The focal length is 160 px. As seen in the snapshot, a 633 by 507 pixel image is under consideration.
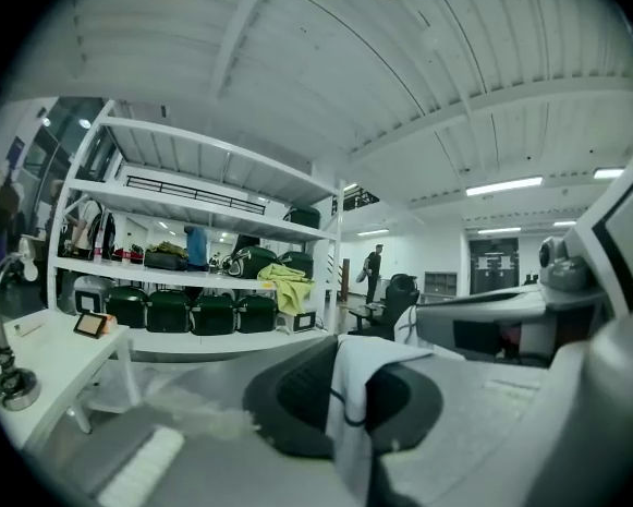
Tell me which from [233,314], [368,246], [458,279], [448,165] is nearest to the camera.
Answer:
[233,314]

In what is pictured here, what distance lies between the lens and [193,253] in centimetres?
216.5

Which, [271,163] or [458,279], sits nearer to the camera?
[271,163]

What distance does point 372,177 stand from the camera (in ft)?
8.463

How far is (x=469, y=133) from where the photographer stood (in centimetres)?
120.1

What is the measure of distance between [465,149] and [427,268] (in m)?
3.165

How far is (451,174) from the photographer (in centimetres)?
203.6

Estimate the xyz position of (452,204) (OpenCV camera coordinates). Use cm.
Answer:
(304.2, -113.4, 290.7)

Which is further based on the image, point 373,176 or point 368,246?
point 368,246

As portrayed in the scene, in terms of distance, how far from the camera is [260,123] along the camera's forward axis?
157.6 centimetres

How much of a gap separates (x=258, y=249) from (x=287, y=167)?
632 millimetres

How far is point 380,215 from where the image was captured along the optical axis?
4477 mm

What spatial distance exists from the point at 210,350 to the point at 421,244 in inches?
192.16

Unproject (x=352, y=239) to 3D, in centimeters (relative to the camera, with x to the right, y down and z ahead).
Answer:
(135.3, -53.6, 607.0)

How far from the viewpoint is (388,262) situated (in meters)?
4.845

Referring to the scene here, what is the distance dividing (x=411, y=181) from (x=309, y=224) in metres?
2.347

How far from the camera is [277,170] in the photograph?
1152 millimetres

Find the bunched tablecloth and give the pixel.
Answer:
(355, 400)
